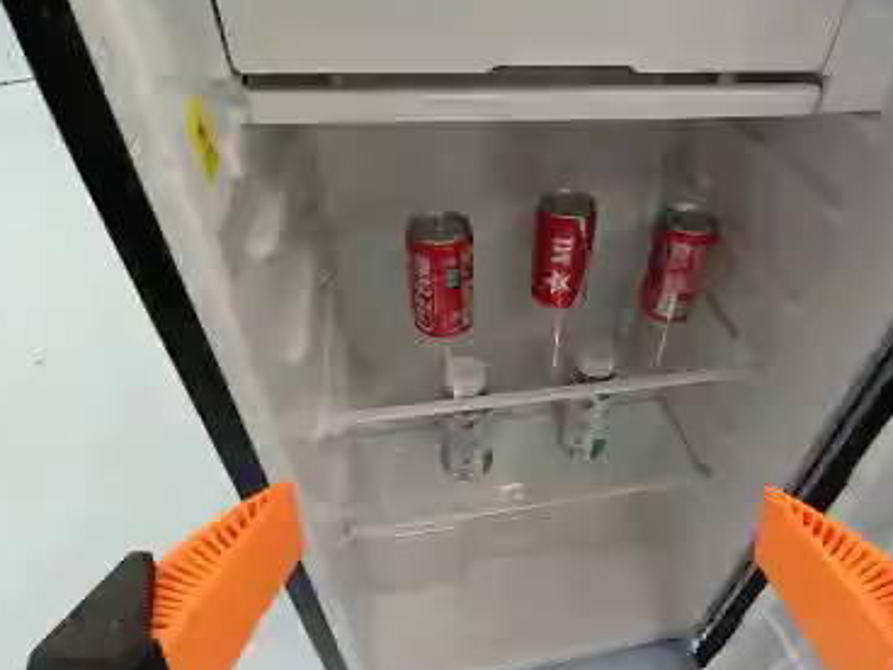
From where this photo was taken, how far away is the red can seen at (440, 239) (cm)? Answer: That's 47.5 centimetres.
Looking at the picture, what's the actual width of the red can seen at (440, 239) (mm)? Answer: Roughly 51 millimetres.
